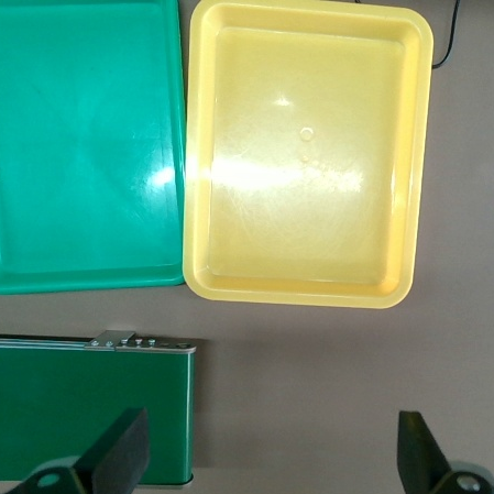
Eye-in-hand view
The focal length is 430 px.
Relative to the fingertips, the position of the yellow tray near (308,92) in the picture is higher.
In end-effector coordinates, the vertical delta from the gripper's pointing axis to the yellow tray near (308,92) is 22 centimeters up.
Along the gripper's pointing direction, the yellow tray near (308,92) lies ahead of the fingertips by 36 centimeters.
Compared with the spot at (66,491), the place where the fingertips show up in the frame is higher.
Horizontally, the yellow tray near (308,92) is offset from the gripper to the right.
